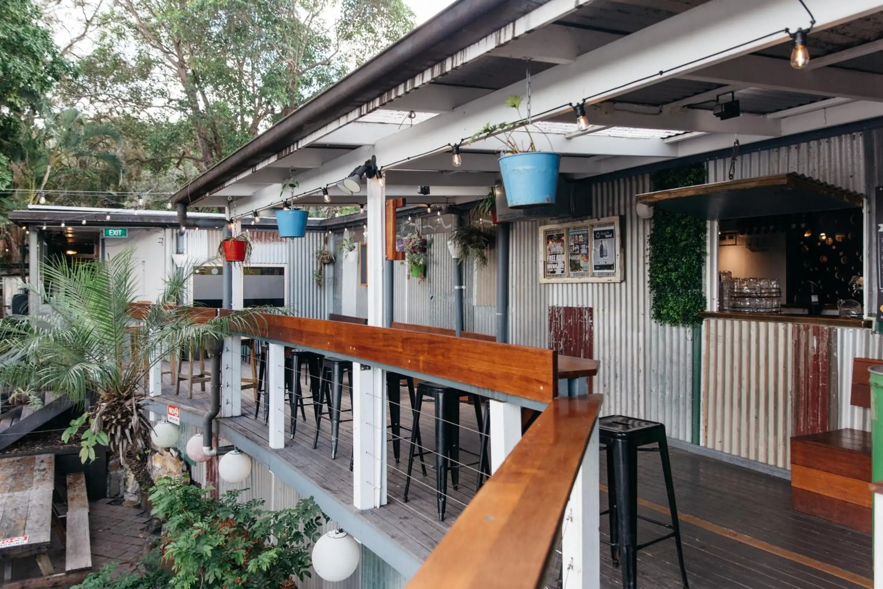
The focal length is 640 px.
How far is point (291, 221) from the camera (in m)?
5.445
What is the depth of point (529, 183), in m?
2.660
